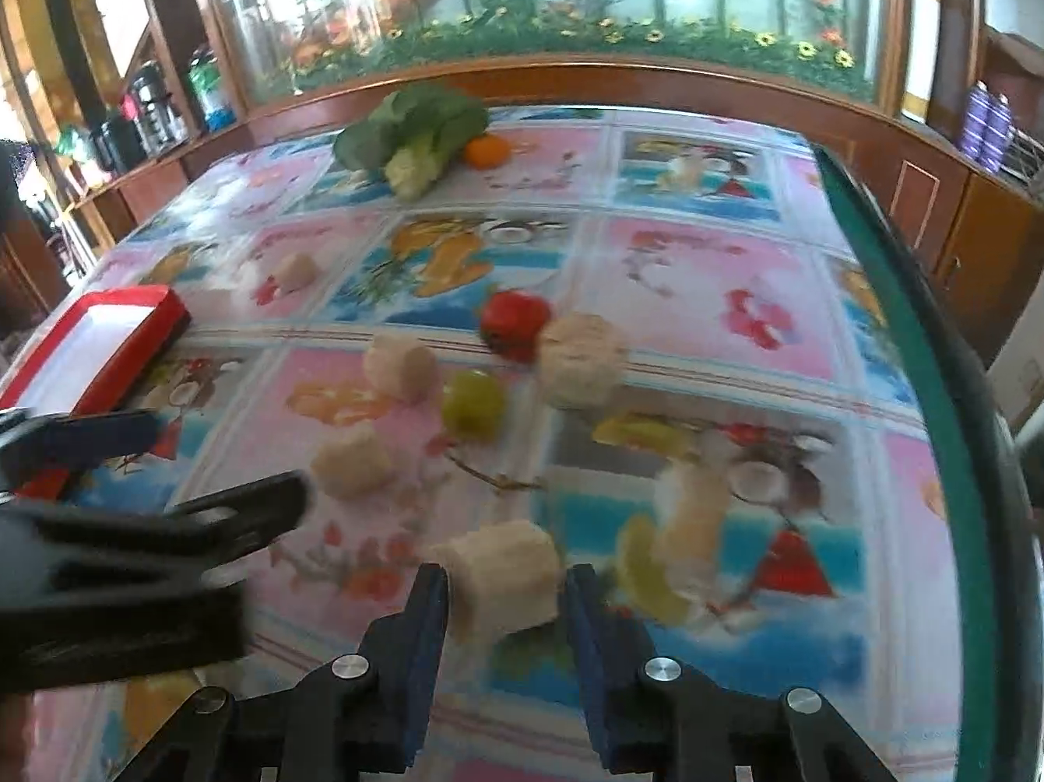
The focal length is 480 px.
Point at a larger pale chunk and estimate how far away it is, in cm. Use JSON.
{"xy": [581, 360], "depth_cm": 16.7}
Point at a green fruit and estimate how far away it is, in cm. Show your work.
Pixel: (474, 405)
Edges: (441, 408), (507, 408)
Size in pixels = 507 − 441 = 66 px
Real size ≈ 2.4 cm
Distance = focal length × real size / size in pixels = 480 × 2.4 / 66 = 17.5 cm
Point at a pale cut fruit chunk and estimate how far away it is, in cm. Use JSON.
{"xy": [501, 576], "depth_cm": 12.2}
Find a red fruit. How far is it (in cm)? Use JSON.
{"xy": [514, 320], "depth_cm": 18.7}
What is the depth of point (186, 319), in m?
0.265
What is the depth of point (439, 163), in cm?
31.5
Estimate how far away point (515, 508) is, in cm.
16.3
